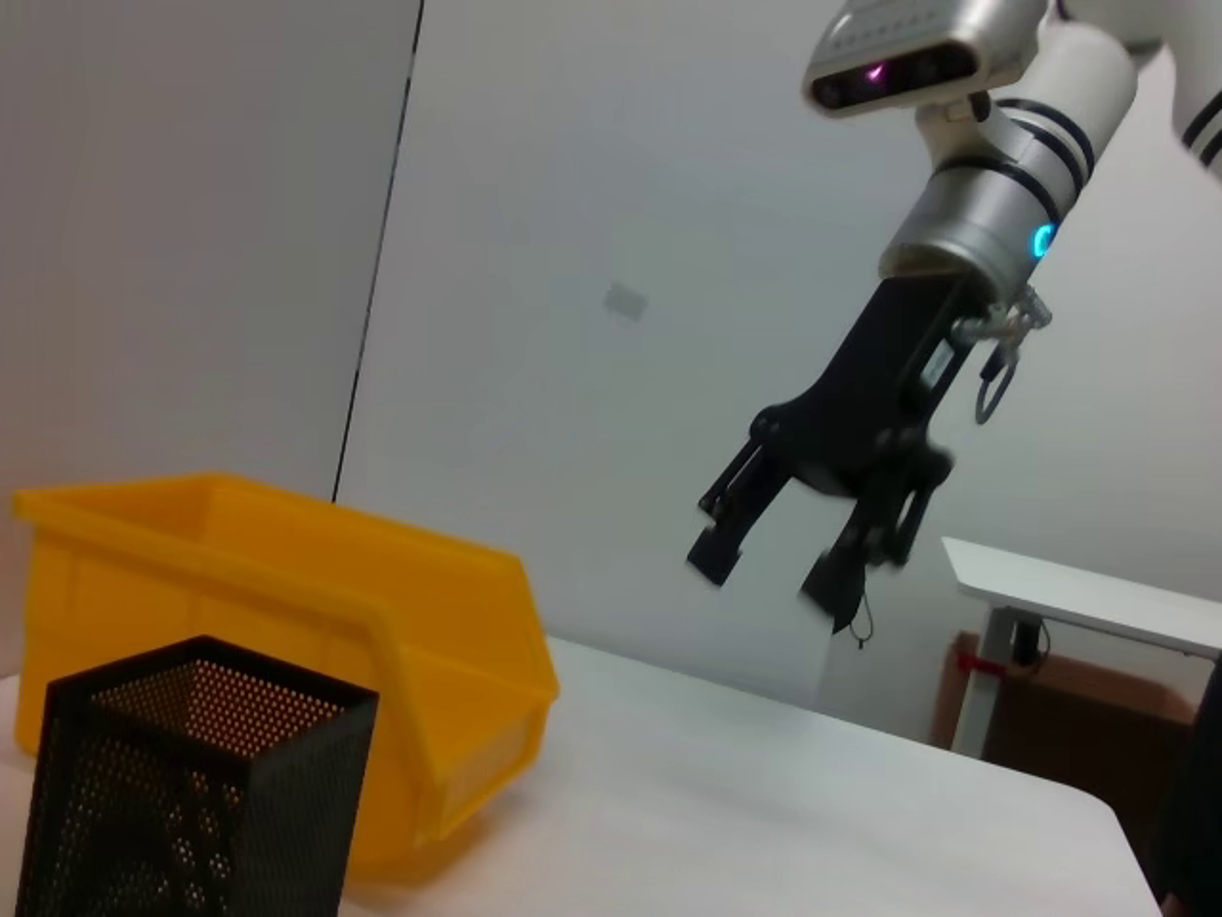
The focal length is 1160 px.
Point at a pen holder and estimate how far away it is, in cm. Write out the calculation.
Position in the image: (191, 784)
Endpoints: (36, 765), (358, 811)
Size in the image = √((358 - 36)² + (811 - 765)²) = 325 px
True size ≈ 9.9 cm
Depth = focal length × true size / size in the image = 1160 × 9.9 / 325 = 35.3 cm
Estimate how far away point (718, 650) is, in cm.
88.5
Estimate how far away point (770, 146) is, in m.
0.830
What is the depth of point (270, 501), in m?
0.618
